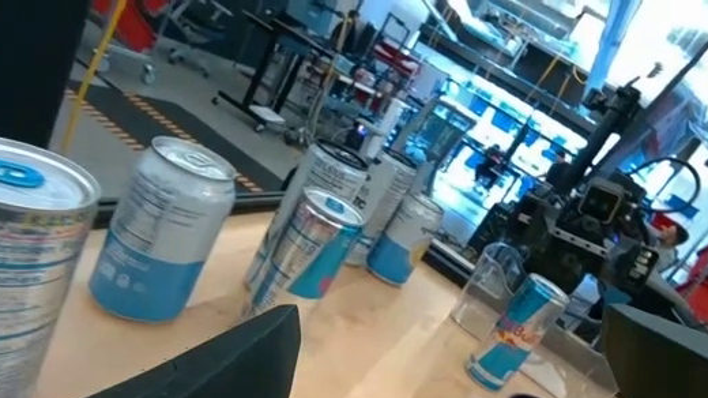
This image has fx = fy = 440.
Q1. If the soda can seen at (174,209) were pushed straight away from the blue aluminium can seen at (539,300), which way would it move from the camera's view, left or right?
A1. Left.

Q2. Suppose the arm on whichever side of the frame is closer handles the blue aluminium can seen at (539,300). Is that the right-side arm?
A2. Yes.

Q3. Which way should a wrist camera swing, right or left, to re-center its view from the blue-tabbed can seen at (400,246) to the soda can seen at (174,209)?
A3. Left.

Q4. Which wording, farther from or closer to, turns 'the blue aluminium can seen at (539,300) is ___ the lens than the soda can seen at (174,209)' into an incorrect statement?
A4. Closer to.

